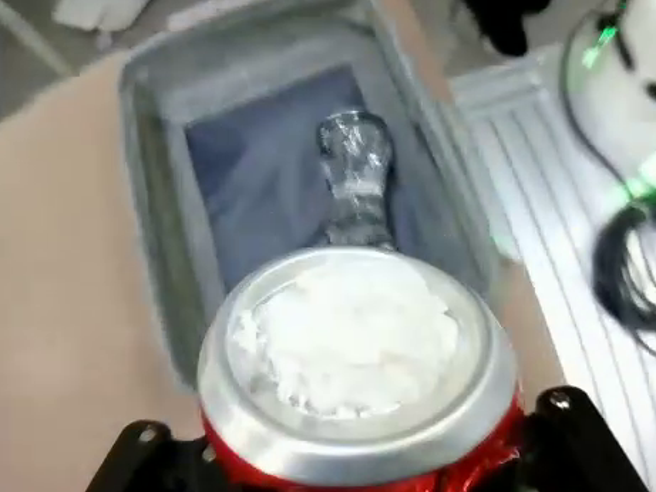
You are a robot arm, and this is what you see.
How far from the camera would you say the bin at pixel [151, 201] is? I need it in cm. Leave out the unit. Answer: 38.5
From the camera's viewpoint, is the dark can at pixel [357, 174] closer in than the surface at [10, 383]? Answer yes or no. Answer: Yes
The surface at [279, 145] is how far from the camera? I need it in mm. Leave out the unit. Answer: 435
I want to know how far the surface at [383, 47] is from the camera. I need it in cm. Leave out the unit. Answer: 40.3
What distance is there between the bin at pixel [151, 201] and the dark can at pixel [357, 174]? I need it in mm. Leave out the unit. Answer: 161
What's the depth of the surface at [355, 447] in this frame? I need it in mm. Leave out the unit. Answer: 81
